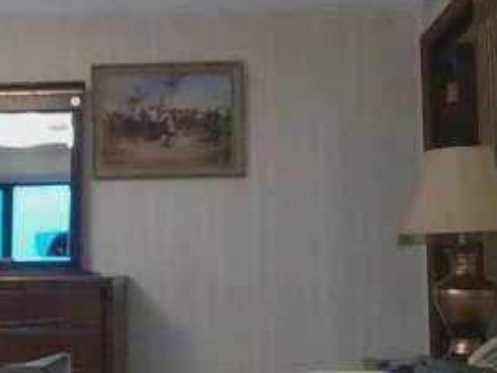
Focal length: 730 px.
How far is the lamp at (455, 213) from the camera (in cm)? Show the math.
True size ≈ 55.5 cm
Endpoints: (429, 153), (496, 306)
Size in the image = √((496 − 429)² + (306 − 153)²) = 167 px
Distance = focal length × true size ÷ size in the image = 730 × 55.5 ÷ 167 = 242.6 cm
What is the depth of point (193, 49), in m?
3.840
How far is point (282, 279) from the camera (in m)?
3.733
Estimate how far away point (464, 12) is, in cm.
317.1
